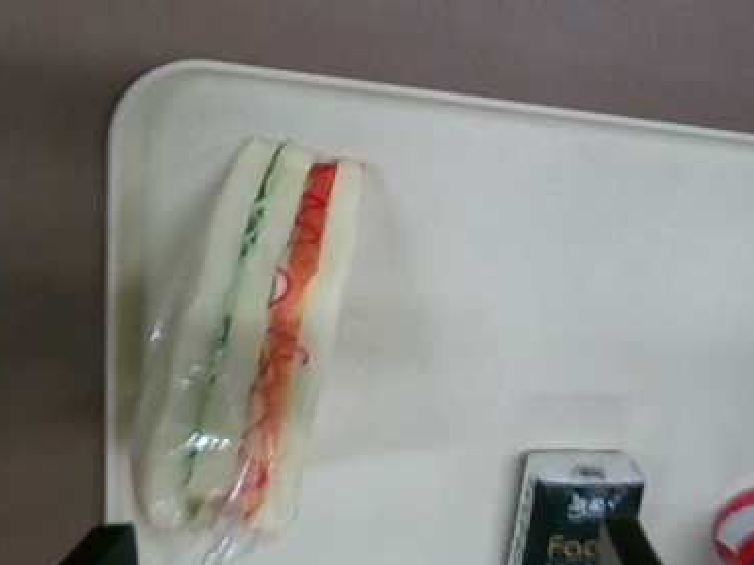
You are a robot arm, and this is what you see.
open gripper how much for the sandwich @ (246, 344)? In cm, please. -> 7.0
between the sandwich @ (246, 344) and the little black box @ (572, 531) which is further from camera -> little black box
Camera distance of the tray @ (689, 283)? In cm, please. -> 36.9
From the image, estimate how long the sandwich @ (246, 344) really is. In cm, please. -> 16.1
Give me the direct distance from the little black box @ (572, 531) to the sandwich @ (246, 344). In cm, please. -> 17.6
